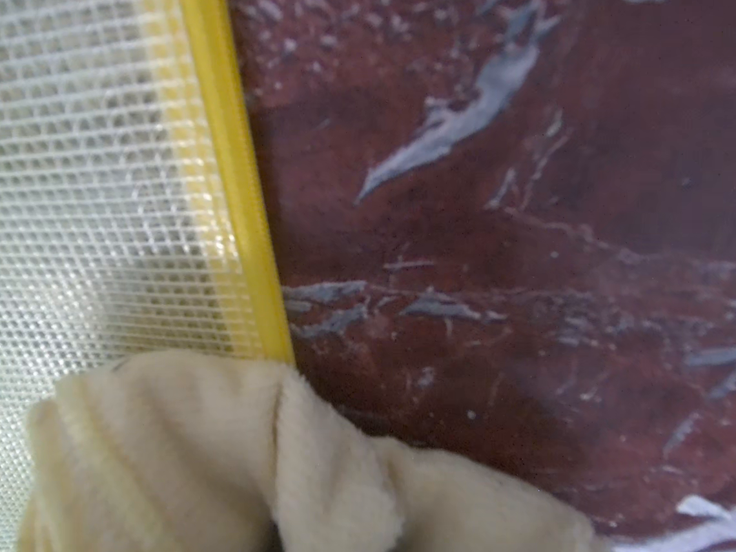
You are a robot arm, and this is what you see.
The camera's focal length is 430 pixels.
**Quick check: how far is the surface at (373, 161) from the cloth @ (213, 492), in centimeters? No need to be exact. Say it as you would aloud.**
Six centimetres

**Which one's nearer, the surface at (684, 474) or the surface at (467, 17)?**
The surface at (467, 17)

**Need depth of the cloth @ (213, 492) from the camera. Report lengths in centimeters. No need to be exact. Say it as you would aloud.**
Eight centimetres

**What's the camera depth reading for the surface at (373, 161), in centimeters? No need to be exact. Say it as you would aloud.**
Eight centimetres

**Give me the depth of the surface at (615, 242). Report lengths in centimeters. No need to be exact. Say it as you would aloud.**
Eight centimetres

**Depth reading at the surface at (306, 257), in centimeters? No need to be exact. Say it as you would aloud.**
Nine centimetres

